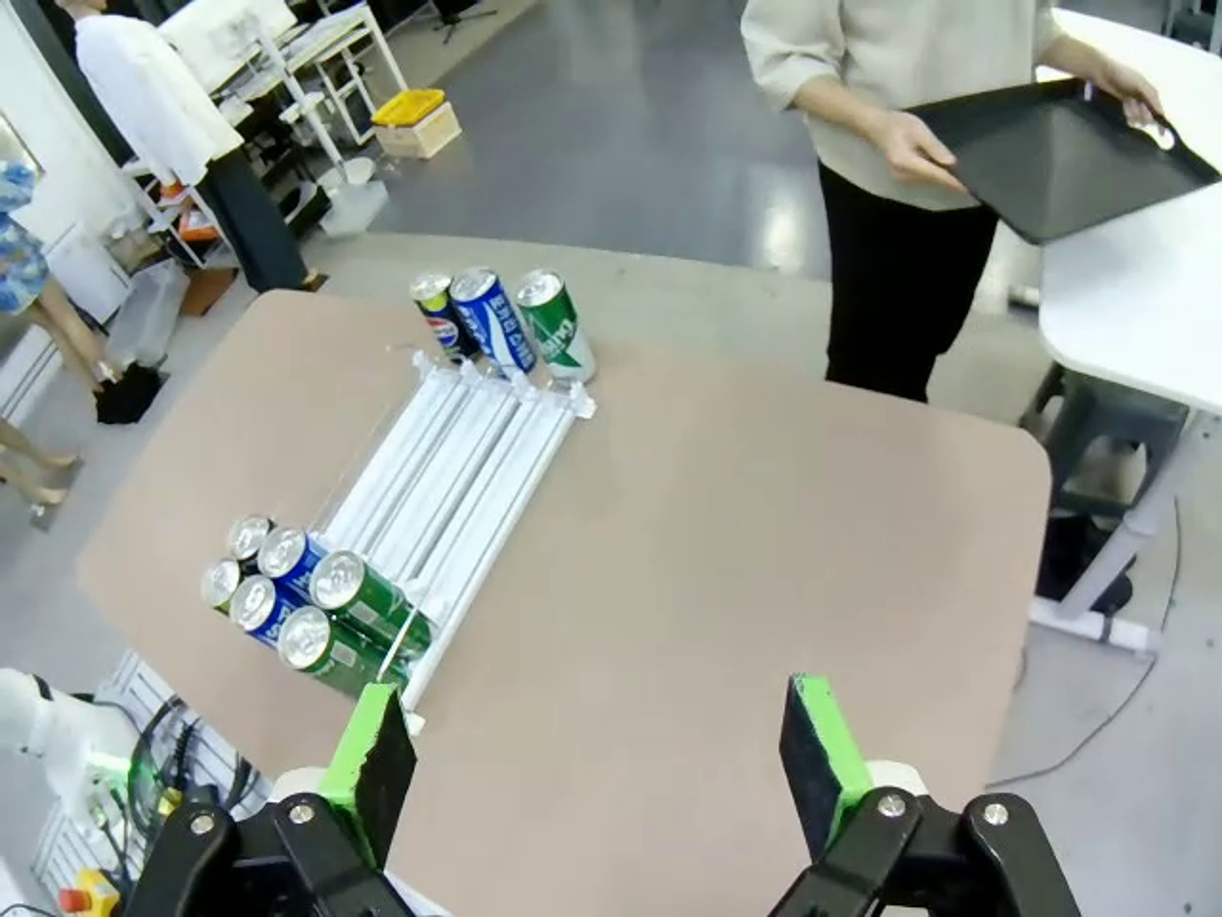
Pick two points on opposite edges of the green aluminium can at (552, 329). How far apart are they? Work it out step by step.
Actual size ~ 4.6 cm
Endpoints: (535, 338), (576, 318)
Apparent size = sqrt((576 - 535)**2 + (338 - 318)**2) = 46 px
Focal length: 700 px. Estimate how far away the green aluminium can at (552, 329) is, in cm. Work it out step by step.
Depth = focal length * actual size / apparent size = 700 * 4.6 / 46 = 70.0 cm
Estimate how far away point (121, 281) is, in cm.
305.6
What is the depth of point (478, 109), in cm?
320.6
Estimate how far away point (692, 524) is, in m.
0.631
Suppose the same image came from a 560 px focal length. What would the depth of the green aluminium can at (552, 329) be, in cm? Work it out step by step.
Depth = focal length * actual size / apparent size = 560 * 4.6 / 46 = 56.0 cm
